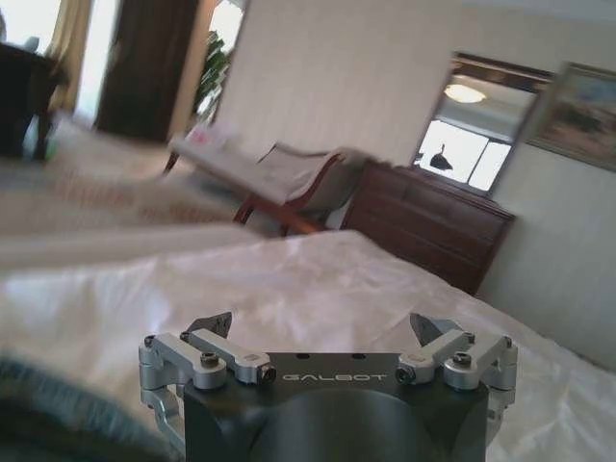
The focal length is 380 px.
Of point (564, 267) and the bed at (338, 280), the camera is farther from point (564, 267).
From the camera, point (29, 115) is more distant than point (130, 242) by 1.5 m.
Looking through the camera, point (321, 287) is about 1.0 m away.
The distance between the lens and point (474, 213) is 2.7 m.
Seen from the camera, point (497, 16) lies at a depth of 2.9 m.
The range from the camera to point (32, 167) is 2.7 m.
